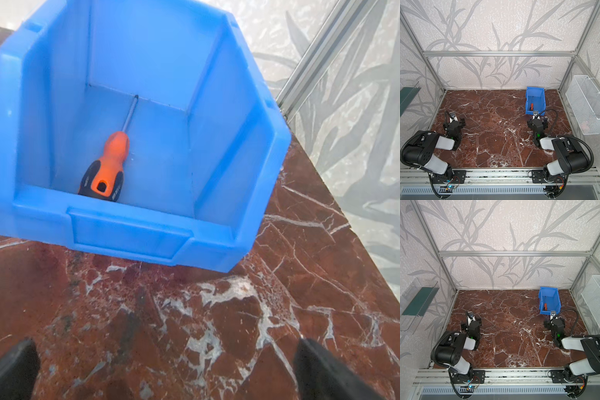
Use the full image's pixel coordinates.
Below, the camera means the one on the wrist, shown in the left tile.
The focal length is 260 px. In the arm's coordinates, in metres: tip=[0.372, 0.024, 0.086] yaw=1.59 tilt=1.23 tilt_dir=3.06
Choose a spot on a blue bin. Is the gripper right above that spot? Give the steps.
Blue bin: at (136, 240)
Spot straight below the gripper: (126, 392)
Offset right in the picture ~ -0.007 m (as if seen from straight overhead; perspective puts the point's pixel right of the landing spot)
Offset up in the picture ~ 0.067 m
Picture right, in the arm's axes = (cos(yaw), sin(yaw)) = (cos(1.59), sin(1.59)) = (-0.019, 1.000)
Picture up, in the arm's axes = (-sin(yaw), cos(yaw)) = (-1.000, -0.019)
Move = offset right * picture right + offset up * picture up = -0.007 * (-0.019, 1.000) + 0.067 * (-1.000, -0.019) = (-0.067, -0.008) m
Target = tip + move = (0.372, 0.024) + (-0.067, -0.008) = (0.305, 0.016) m
Distance to move = sqrt((-0.067)**2 + (-0.008)**2) = 0.067 m
Lined up (within 0.02 m)? 0.067 >= 0.02, so no
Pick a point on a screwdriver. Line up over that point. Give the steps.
Screwdriver: at (111, 160)
Spot straight below the gripper: (126, 392)
Offset right in the picture ~ -0.030 m
Offset up in the picture ~ 0.140 m
Picture right, in the arm's axes = (cos(yaw), sin(yaw)) = (cos(1.59), sin(1.59)) = (-0.019, 1.000)
Picture up, in the arm's axes = (-sin(yaw), cos(yaw)) = (-1.000, -0.019)
Move = offset right * picture right + offset up * picture up = -0.030 * (-0.019, 1.000) + 0.140 * (-1.000, -0.019) = (-0.139, -0.033) m
Target = tip + move = (0.372, 0.024) + (-0.139, -0.033) = (0.233, -0.009) m
Distance to move = sqrt((-0.139)**2 + (-0.033)**2) = 0.143 m
Already lined up (within 0.02 m)? 0.143 >= 0.02, so no
